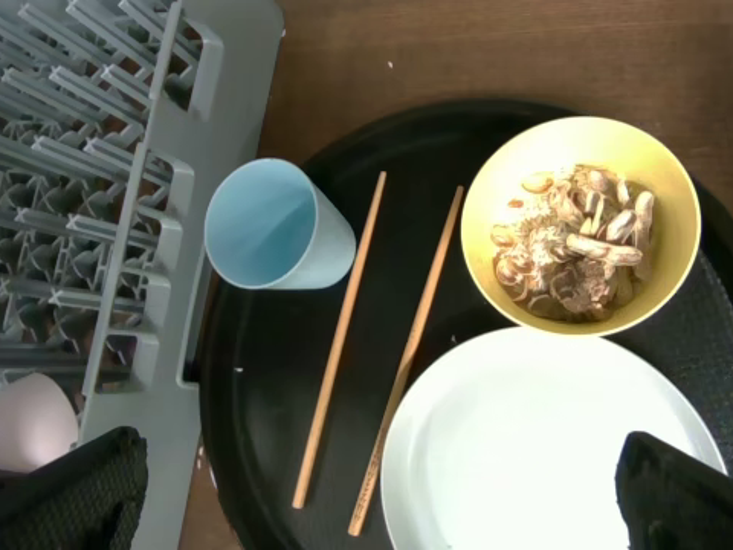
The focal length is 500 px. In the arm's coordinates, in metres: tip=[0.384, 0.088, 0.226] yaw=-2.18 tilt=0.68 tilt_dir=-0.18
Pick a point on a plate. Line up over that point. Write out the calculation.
Plate: pixel (524, 407)
Spot straight below the gripper: (499, 395)
Error right in the picture ~ 0.015 m
Error up in the picture ~ -0.007 m
Picture right, in the arm's axes = (cos(yaw), sin(yaw)) = (cos(-2.18), sin(-2.18)) = (-0.572, -0.820)
Picture up, in the arm's axes = (-sin(yaw), cos(yaw)) = (0.820, -0.572)
Move = error right * picture right + error up * picture up = 0.015 * (-0.572, -0.820) + (-0.007) * (0.820, -0.572) = (-0.014, -0.008) m
Target = tip + move = (0.384, 0.088) + (-0.014, -0.008) = (0.370, 0.080) m
Distance to move = sqrt((-0.014)**2 + (-0.008)**2) = 0.016 m
Lined up before moving (within 0.02 m)? 0.016 < 0.02, so yes
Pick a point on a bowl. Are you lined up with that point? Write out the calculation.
Bowl: pixel (578, 139)
Spot straight below the gripper: (499, 395)
Error right in the picture ~ 0.052 m
Error up in the picture ~ 0.145 m
Picture right, in the arm's axes = (cos(yaw), sin(yaw)) = (cos(-2.18), sin(-2.18)) = (-0.572, -0.820)
Picture up, in the arm's axes = (-sin(yaw), cos(yaw)) = (0.820, -0.572)
Move = error right * picture right + error up * picture up = 0.052 * (-0.572, -0.820) + 0.145 * (0.820, -0.572) = (0.089, -0.126) m
Target = tip + move = (0.384, 0.088) + (0.089, -0.126) = (0.473, -0.038) m
Distance to move = sqrt(0.089**2 + (-0.126)**2) = 0.154 m
Lined up (within 0.02 m)? 0.154 >= 0.02, so no
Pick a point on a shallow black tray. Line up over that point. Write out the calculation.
Shallow black tray: pixel (716, 338)
Spot straight below the gripper: (499, 395)
Error right in the picture ~ 0.119 m
Error up in the picture ~ 0.033 m
Picture right, in the arm's axes = (cos(yaw), sin(yaw)) = (cos(-2.18), sin(-2.18)) = (-0.572, -0.820)
Picture up, in the arm's axes = (-sin(yaw), cos(yaw)) = (0.820, -0.572)
Move = error right * picture right + error up * picture up = 0.119 * (-0.572, -0.820) + 0.033 * (0.820, -0.572) = (-0.041, -0.116) m
Target = tip + move = (0.384, 0.088) + (-0.041, -0.116) = (0.343, -0.028) m
Distance to move = sqrt((-0.041)**2 + (-0.116)**2) = 0.123 m
Lined up before moving (within 0.02 m)? 0.123 >= 0.02, so no
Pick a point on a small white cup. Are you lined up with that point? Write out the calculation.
Small white cup: pixel (280, 242)
Spot straight below the gripper: (499, 395)
Error right in the picture ~ -0.146 m
Error up in the picture ~ 0.103 m
Picture right, in the arm's axes = (cos(yaw), sin(yaw)) = (cos(-2.18), sin(-2.18)) = (-0.572, -0.820)
Picture up, in the arm's axes = (-sin(yaw), cos(yaw)) = (0.820, -0.572)
Move = error right * picture right + error up * picture up = -0.146 * (-0.572, -0.820) + 0.103 * (0.820, -0.572) = (0.168, 0.061) m
Target = tip + move = (0.384, 0.088) + (0.168, 0.061) = (0.552, 0.149) m
Distance to move = sqrt(0.168**2 + 0.061**2) = 0.179 m
Lined up (within 0.02 m)? 0.179 >= 0.02, so no
